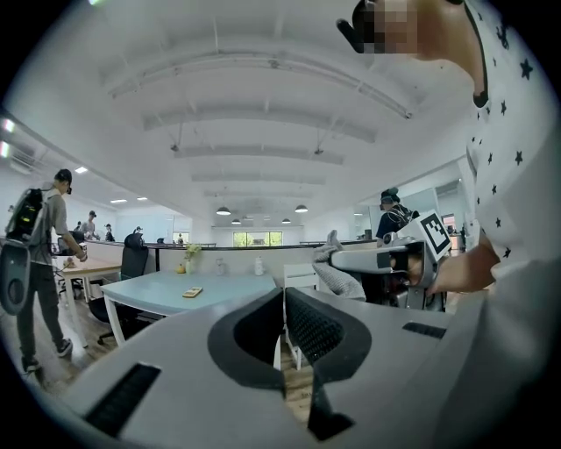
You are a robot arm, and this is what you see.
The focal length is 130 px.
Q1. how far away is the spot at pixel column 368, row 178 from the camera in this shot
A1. ~334.2 cm

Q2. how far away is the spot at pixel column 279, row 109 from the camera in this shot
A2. ~225.9 cm

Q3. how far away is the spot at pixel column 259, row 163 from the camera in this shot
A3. ~425.1 cm

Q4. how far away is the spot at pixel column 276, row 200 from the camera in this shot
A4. ~672.7 cm

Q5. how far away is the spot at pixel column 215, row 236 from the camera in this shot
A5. ~639.6 cm

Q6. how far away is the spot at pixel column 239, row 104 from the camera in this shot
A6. ~208.0 cm

